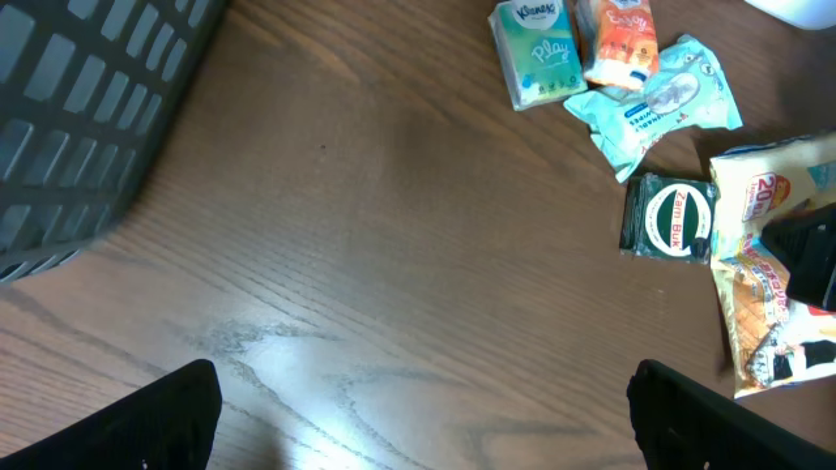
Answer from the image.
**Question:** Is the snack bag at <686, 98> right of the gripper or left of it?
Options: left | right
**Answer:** right

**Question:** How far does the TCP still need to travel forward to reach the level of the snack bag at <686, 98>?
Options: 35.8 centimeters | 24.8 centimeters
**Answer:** 24.8 centimeters

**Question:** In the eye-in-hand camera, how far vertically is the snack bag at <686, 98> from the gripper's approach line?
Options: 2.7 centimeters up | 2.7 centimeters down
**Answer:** 2.7 centimeters up

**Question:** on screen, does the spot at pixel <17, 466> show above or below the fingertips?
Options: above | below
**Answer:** below

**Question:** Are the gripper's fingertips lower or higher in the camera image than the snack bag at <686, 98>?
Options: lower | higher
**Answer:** lower

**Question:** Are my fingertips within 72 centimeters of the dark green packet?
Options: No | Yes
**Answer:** Yes

